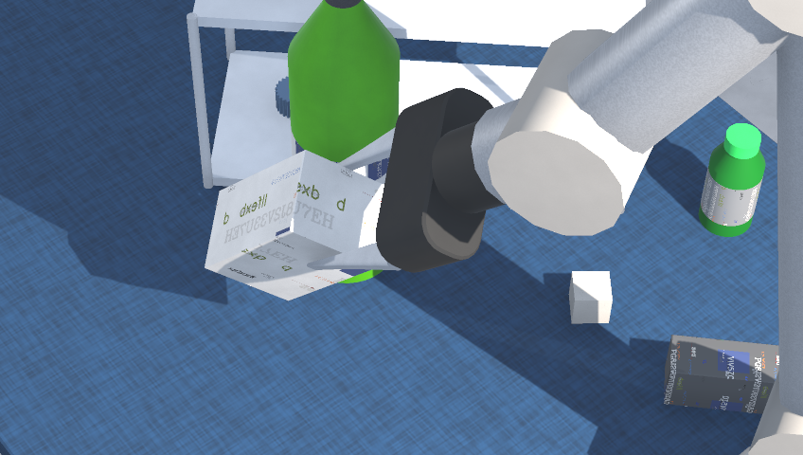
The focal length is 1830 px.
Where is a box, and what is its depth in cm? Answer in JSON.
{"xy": [293, 225], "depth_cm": 135.8}
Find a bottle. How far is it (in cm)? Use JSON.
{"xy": [733, 182], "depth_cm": 156.9}
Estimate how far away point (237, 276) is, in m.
1.456
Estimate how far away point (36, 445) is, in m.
1.471
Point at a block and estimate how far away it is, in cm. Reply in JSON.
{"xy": [590, 297], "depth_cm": 153.7}
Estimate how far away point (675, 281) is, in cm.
159.1
